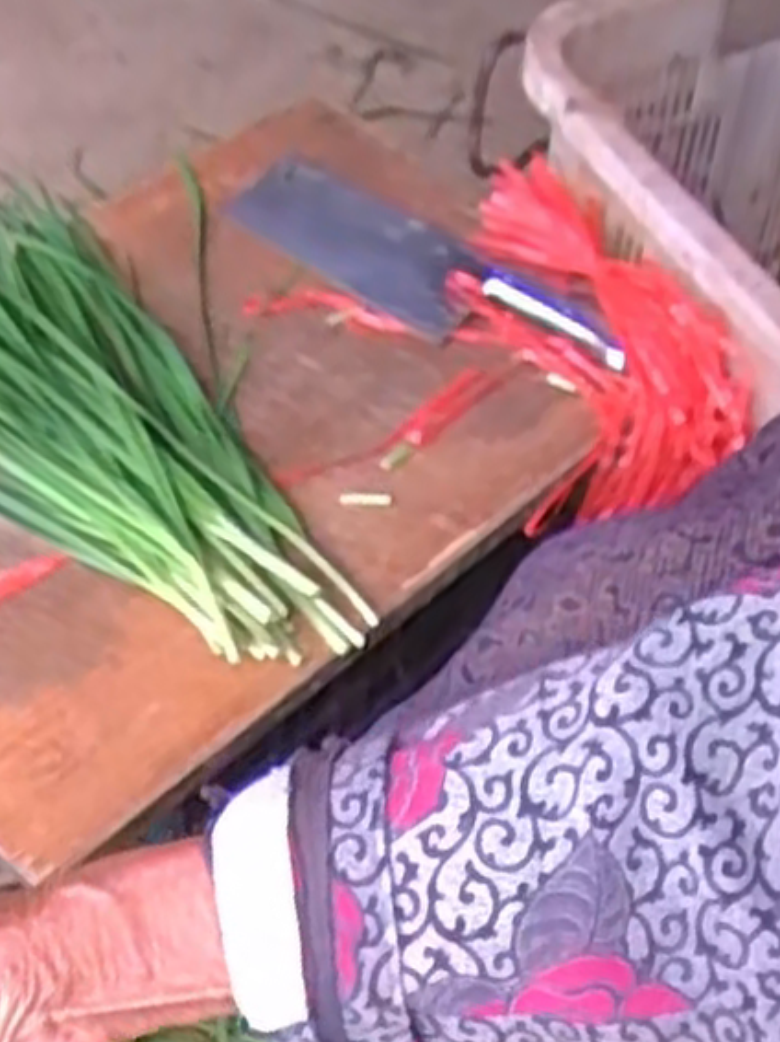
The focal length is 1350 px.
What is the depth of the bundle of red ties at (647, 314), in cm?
83.8
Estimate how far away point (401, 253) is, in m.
0.837
